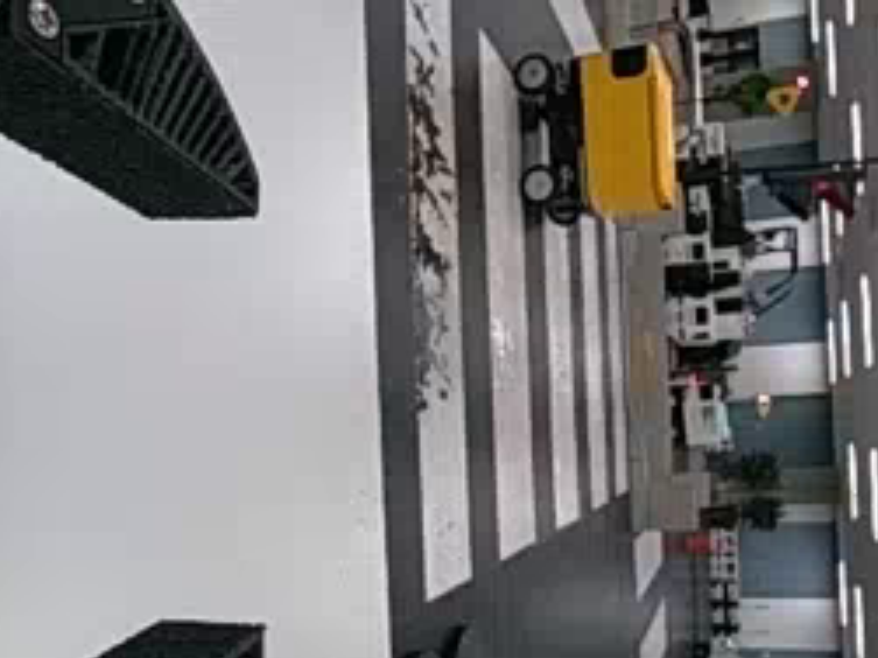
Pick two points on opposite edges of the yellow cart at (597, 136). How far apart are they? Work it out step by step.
Physical size ~ 71.3 cm
Endpoints: (592, 56), (602, 213)
Size in pixels = sqrt((602 - 592)**2 + (213 - 56)**2) = 157 px
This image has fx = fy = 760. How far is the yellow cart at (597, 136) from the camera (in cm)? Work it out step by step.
Depth = focal length * physical size / size in pixels = 760 * 71.3 / 157 = 345.1 cm
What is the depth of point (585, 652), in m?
4.58
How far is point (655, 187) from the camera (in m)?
3.62
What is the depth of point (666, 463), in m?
7.69
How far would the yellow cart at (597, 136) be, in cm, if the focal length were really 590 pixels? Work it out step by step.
Depth = focal length * physical size / size in pixels = 590 * 71.3 / 157 = 267.9 cm
